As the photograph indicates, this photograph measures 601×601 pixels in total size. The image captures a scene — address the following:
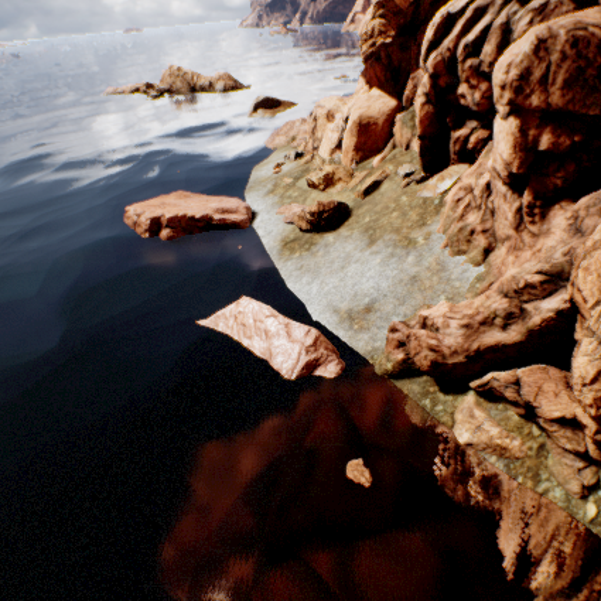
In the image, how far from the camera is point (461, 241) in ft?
32.6

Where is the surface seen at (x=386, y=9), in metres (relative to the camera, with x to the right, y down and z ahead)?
(8.54, -28.66, 44.32)

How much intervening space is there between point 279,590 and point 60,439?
5.20 meters

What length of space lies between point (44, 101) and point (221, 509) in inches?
2263

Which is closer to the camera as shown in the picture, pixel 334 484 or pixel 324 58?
pixel 334 484

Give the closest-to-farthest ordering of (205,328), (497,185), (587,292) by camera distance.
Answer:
(587,292)
(497,185)
(205,328)

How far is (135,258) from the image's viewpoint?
15.2m

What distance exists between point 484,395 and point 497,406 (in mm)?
300

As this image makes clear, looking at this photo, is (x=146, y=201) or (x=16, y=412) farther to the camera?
(x=146, y=201)

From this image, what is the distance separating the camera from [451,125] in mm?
11601

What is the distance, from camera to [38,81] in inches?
2827

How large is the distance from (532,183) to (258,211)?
11570 millimetres

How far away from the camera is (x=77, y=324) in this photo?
475 inches

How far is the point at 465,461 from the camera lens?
7.50 m

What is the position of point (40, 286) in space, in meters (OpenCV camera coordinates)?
(-7.97, -0.44, 14.08)

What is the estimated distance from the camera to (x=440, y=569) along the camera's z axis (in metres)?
6.14

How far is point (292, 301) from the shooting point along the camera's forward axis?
1202cm

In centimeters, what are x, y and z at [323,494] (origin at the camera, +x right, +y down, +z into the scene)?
(37, 310, 724)

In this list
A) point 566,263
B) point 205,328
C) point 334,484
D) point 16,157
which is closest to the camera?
point 566,263

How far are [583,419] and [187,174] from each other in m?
20.7

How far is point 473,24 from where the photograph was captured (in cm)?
1065

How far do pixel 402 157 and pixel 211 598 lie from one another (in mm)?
12743

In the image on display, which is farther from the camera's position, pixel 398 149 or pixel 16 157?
pixel 16 157
